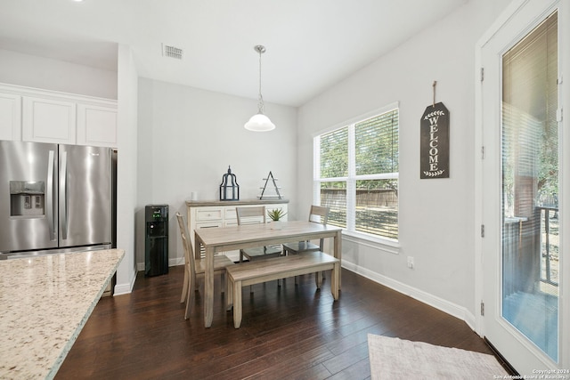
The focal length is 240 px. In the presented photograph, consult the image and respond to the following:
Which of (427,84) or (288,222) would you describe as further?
(288,222)

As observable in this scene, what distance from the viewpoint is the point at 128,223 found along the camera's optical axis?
9.76ft

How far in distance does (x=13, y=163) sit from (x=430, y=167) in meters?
4.39

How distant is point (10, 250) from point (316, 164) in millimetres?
4216

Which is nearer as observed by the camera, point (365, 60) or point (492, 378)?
point (492, 378)

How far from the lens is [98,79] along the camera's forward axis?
3543 millimetres

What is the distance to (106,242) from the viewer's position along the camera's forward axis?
293 centimetres

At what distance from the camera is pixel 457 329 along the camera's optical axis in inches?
84.7

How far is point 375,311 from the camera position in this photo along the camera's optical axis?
248cm

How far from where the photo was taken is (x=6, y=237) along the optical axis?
2.53 meters

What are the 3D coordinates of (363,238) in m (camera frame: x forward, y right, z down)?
(3.45, 1.12, 0.68)

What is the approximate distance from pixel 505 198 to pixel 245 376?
2.27m

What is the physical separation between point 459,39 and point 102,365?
4055mm

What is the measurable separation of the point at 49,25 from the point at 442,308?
507 cm

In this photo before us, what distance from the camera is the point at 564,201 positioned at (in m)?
1.27

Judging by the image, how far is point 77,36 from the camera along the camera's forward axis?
2.78m

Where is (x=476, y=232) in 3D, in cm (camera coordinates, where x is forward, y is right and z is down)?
(212, 166, 37)

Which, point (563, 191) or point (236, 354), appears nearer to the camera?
point (563, 191)

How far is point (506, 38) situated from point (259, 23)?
2138 mm

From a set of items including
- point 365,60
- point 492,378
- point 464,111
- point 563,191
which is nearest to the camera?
point 563,191

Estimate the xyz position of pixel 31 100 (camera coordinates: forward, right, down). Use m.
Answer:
(2.80, -2.91, -1.03)

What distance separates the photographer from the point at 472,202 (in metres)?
2.21

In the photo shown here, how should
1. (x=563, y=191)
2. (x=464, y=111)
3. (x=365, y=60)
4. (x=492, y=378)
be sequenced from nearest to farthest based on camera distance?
1. (x=563, y=191)
2. (x=492, y=378)
3. (x=464, y=111)
4. (x=365, y=60)
